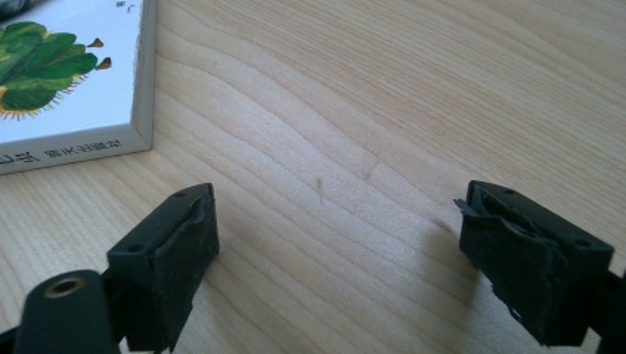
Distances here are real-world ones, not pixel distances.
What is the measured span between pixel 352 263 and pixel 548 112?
0.104 metres

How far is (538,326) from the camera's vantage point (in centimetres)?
6.5

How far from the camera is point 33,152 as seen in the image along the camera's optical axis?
0.363ft

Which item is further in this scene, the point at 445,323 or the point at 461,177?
the point at 461,177

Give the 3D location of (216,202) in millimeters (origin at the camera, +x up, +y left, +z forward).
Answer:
(-9, 33, 111)

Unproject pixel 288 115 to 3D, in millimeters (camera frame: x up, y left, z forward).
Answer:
(25, 10, 129)

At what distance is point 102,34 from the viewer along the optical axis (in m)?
0.130

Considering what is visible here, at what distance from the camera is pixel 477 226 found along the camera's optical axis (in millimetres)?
80

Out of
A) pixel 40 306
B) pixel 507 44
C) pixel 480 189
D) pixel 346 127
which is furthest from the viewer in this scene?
pixel 507 44

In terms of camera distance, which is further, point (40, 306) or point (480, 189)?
point (480, 189)

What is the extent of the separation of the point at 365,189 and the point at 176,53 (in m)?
0.107

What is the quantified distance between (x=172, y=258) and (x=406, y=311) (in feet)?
0.221

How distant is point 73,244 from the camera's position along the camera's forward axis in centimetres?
10.3

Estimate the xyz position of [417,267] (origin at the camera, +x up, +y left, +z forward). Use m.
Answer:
(-0.028, -0.033, 0.100)

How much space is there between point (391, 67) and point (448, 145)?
0.045 metres

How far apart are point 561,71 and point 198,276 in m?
0.168

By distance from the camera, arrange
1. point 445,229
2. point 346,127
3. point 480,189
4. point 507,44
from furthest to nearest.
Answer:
1. point 507,44
2. point 346,127
3. point 445,229
4. point 480,189

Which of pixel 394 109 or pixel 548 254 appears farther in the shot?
pixel 394 109

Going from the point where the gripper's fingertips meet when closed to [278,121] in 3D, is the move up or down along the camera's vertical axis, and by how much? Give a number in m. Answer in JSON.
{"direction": "up", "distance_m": 0.028}

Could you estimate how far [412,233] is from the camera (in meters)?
0.105

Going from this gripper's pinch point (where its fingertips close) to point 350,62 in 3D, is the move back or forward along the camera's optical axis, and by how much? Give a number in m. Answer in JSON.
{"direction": "forward", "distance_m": 0.031}

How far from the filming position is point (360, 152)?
121 millimetres

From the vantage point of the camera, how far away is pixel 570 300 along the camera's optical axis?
2.37 inches

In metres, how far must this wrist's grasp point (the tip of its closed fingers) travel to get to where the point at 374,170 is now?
0.017

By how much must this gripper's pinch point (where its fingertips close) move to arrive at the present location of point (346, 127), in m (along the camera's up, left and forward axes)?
(0.026, -0.004, 0.014)

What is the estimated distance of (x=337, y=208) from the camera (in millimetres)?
110

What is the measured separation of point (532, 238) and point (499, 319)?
0.140 feet
